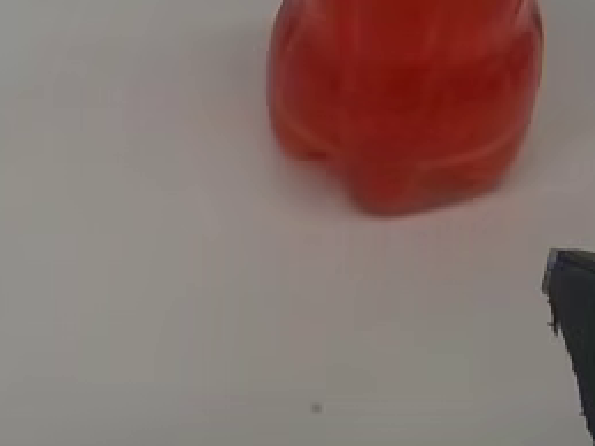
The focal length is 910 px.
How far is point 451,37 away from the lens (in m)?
0.184

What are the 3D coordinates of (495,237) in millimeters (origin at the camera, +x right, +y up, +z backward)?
(47, -3, -223)

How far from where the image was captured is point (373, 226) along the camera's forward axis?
8.80 inches

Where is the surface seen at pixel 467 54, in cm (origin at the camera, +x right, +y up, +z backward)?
(3.4, 3.5, -18.9)

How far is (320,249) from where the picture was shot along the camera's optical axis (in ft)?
0.716

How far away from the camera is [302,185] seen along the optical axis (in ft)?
0.757

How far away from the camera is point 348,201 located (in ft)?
0.749

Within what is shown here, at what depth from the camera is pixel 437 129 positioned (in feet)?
0.651

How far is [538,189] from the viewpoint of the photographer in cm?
23.3

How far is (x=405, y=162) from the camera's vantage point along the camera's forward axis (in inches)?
7.91

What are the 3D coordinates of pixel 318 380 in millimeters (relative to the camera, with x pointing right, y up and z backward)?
(4, -32, -190)

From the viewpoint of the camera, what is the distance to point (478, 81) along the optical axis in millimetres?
196
